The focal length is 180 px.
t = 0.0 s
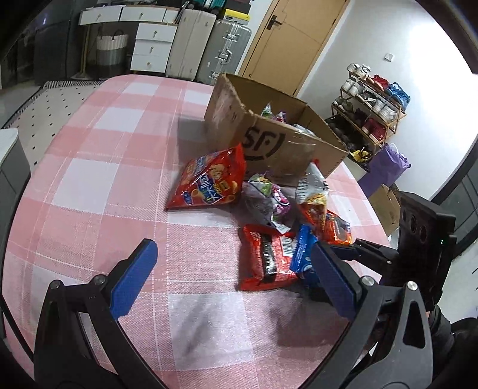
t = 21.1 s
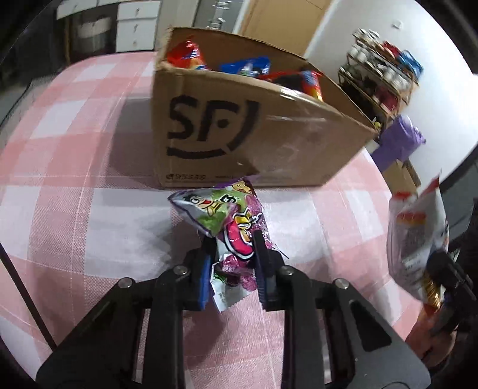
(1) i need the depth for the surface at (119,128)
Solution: Roughly 21.1 centimetres from the viewpoint.
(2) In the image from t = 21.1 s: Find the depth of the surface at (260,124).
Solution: Roughly 13.3 centimetres.
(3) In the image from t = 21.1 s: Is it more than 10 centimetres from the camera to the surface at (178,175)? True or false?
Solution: True
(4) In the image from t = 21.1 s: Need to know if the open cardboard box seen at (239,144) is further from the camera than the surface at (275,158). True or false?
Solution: False
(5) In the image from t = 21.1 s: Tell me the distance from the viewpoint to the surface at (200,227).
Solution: 10.3 centimetres or so.
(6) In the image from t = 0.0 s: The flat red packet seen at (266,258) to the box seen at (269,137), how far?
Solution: Roughly 16.8 centimetres.
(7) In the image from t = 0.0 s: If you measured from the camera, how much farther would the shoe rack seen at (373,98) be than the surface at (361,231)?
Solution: 108.8 centimetres behind.
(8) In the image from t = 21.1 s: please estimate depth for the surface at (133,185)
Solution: The camera is 17.7 centimetres from the surface at (133,185).
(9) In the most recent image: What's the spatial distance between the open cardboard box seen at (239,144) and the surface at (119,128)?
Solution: 18.4 centimetres
